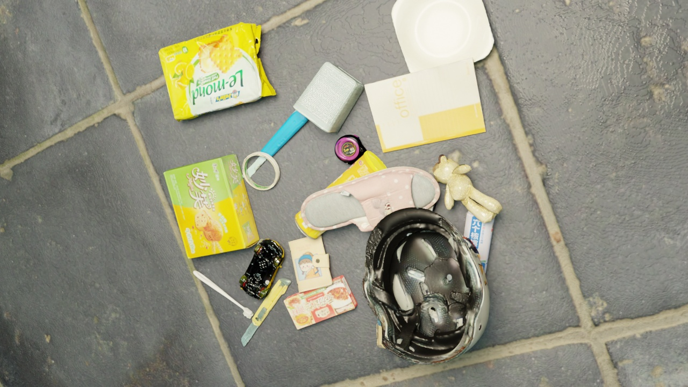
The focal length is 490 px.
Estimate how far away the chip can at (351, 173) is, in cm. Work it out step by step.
Opposite edges: (301, 232), (377, 156)
Actual size across the view ~ 22.1 cm
Apparent size = sqrt((377 - 301)**2 + (232 - 156)**2) = 107 px
Distance from the camera = focal length * actual size / apparent size = 490 * 22.1 / 107 = 101.2 cm
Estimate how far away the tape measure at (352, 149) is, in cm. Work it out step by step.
Opposite edges: (337, 158), (360, 138)
Actual size across the view ~ 6.0 cm
Apparent size = sqrt((360 - 337)**2 + (158 - 138)**2) = 30 px
Distance from the camera = focal length * actual size / apparent size = 490 * 6.0 / 30 = 98.0 cm
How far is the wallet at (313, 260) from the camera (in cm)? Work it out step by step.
Opposite edges: (305, 237), (316, 289)
Actual size across the view ~ 11.5 cm
Apparent size = sqrt((316 - 305)**2 + (289 - 237)**2) = 53 px
Distance from the camera = focal length * actual size / apparent size = 490 * 11.5 / 53 = 106.3 cm
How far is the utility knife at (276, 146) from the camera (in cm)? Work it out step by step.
Opposite edges: (303, 115), (246, 171)
Actual size across the view ~ 17.3 cm
Apparent size = sqrt((303 - 246)**2 + (171 - 115)**2) = 80 px
Distance from the camera = focal length * actual size / apparent size = 490 * 17.3 / 80 = 106.0 cm
